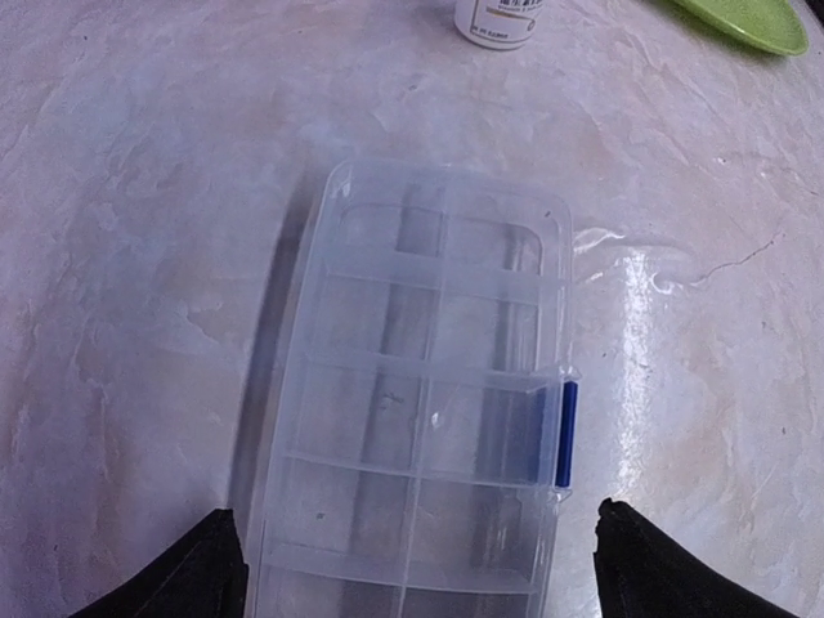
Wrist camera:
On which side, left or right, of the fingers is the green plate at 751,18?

right

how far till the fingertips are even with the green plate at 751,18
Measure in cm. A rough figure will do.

19

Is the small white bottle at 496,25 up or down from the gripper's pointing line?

up

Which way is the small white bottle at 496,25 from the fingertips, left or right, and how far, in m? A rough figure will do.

right: 0.03

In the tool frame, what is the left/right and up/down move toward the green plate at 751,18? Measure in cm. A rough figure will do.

right: 22; up: 17

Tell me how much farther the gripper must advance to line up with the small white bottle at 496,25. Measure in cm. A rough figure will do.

12

